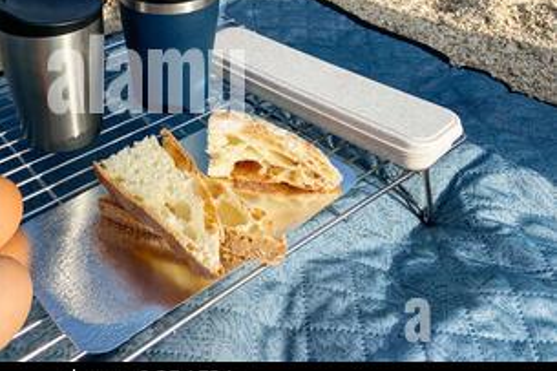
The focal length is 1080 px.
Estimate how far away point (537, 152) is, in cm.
81.1
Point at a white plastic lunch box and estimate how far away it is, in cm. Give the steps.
Pixel: (340, 99)
Edges: (216, 44), (450, 147)
Apparent span = √((450 − 216)² + (147 − 44)²) = 256 px
Physical span ≈ 16.5 cm
Depth = focal length × physical span / apparent span = 1080 × 16.5 / 256 = 69.6 cm
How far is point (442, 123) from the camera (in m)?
0.67
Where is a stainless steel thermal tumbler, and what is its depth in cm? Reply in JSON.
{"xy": [52, 59], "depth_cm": 65.9}
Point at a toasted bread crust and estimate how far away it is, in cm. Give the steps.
Pixel: (267, 154)
Edges: (209, 132), (340, 180)
Apparent span = √((340 − 209)² + (180 − 132)²) = 140 px
Physical span ≈ 8.7 cm
Depth = focal length × physical span / apparent span = 1080 × 8.7 / 140 = 67.1 cm
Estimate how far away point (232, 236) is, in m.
0.62
